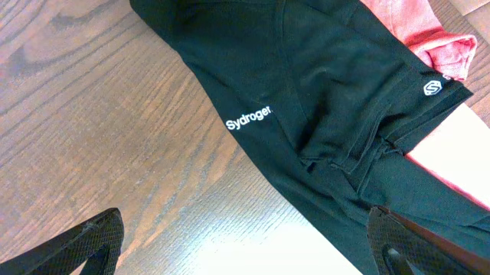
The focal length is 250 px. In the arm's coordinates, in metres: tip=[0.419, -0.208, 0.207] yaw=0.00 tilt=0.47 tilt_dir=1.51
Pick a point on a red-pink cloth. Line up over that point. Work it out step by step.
Red-pink cloth: at (413, 23)
Going straight down, the gripper lands at: (238, 172)
Error right in the picture ≈ 0.212 m
Error up in the picture ≈ 0.183 m
Picture right, in the arm's axes = (cos(yaw), sin(yaw)) = (cos(0.00), sin(0.00)) = (1.000, 0.000)
Picture up, in the arm's axes = (-sin(yaw), cos(yaw)) = (0.000, 1.000)
Move = error right × picture right + error up × picture up = 0.212 × (1.000, 0.000) + 0.183 × (0.000, 1.000) = (0.212, 0.183) m
Goal = tip + move = (0.419, -0.208) + (0.212, 0.183) = (0.631, -0.025) m
Distance to move = √(0.212² + 0.183²) = 0.280 m
Lined up to begin with (within 0.02 m)? 0.280 ≥ 0.02, so no
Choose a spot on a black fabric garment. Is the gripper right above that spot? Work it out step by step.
Black fabric garment: at (329, 114)
Going straight down, the gripper lands at: (238, 172)
Error right in the picture ≈ 0.105 m
Error up in the picture ≈ 0.070 m
Picture right, in the arm's axes = (cos(yaw), sin(yaw)) = (cos(0.00), sin(0.00)) = (1.000, 0.000)
Picture up, in the arm's axes = (-sin(yaw), cos(yaw)) = (0.000, 1.000)
Move = error right × picture right + error up × picture up = 0.105 × (1.000, 0.000) + 0.070 × (0.000, 1.000) = (0.105, 0.070) m
Goal = tip + move = (0.419, -0.208) + (0.105, 0.070) = (0.524, -0.138) m
Distance to move = √(0.105² + 0.070²) = 0.126 m
Lined up (within 0.02 m)? 0.126 ≥ 0.02, so no
